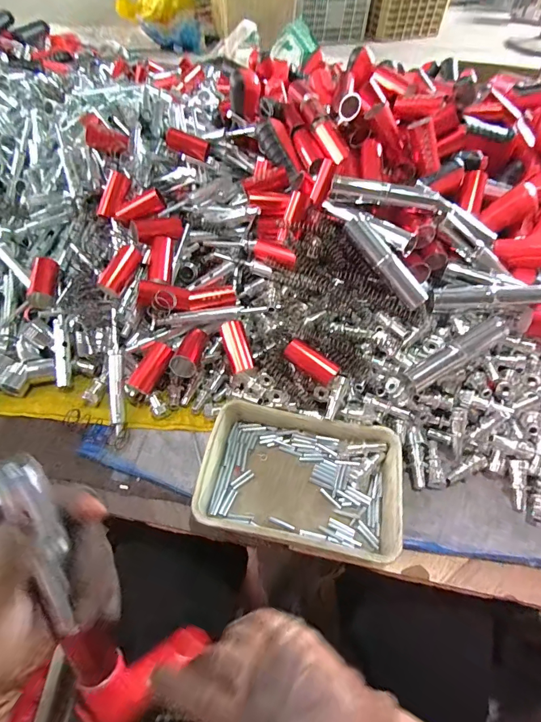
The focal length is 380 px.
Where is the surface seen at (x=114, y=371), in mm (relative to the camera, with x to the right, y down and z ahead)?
(-186, 13, 458)

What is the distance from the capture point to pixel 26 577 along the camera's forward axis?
0.223 m

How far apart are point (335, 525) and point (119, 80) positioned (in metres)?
1.040

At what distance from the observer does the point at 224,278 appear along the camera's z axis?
512 millimetres

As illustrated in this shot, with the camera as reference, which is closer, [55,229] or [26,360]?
[26,360]

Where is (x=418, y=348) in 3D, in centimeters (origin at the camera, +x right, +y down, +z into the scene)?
(17.3, -1.5, 44.7)

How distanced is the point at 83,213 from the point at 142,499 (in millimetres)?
404

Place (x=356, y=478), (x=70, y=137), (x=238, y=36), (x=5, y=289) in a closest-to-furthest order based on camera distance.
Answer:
1. (x=356, y=478)
2. (x=5, y=289)
3. (x=70, y=137)
4. (x=238, y=36)

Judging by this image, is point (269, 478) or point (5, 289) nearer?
point (269, 478)

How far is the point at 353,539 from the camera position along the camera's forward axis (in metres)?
0.390

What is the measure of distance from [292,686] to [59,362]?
42.3 cm

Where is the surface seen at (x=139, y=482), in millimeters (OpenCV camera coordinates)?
(-145, 134, 422)

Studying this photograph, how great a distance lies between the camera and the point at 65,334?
502 mm

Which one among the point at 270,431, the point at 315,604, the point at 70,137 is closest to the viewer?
the point at 270,431

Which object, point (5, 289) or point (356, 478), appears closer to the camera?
point (356, 478)

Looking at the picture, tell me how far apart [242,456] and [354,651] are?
11.64 inches

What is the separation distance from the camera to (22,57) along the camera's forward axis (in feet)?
3.001

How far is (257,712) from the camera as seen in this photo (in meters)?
0.239

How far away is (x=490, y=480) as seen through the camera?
1.440 ft

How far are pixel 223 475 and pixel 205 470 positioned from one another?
0.038m

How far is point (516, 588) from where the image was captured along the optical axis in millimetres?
374

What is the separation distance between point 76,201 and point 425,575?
633 mm

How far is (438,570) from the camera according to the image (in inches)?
15.07
